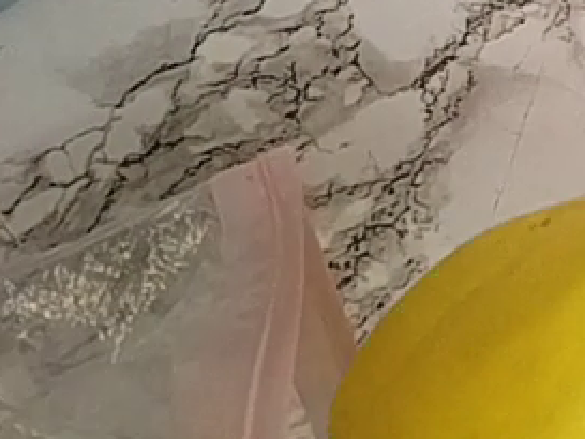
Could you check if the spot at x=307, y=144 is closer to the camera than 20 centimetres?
no
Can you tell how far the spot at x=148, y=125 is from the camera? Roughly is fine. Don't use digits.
twenty-three centimetres
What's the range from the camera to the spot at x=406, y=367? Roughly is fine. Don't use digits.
nine centimetres
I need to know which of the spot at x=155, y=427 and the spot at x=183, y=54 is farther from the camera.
the spot at x=183, y=54
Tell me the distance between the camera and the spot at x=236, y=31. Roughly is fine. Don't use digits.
twenty-six centimetres
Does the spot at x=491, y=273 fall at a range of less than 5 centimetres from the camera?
no
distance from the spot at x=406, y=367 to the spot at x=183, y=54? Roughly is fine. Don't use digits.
nineteen centimetres
